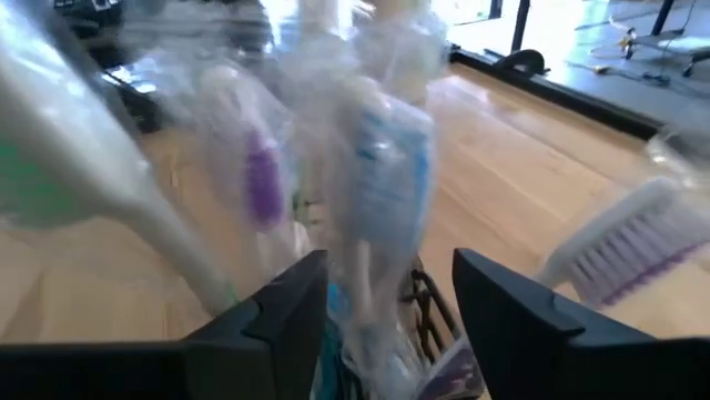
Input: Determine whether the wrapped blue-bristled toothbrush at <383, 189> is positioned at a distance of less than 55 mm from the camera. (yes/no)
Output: No
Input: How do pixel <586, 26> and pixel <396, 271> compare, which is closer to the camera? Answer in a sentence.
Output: Pixel <396, 271> is closest.
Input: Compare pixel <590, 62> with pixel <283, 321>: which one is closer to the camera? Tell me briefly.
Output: Should be pixel <283, 321>.
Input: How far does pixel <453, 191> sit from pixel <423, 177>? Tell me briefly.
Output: Best guess: 229 mm.
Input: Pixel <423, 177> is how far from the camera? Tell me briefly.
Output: Depth: 134 mm.
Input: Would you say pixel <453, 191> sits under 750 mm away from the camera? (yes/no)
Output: Yes
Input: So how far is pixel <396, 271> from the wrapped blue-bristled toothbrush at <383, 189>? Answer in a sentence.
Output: It comes to 34 mm.
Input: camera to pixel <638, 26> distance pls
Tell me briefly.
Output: Around 3239 mm.
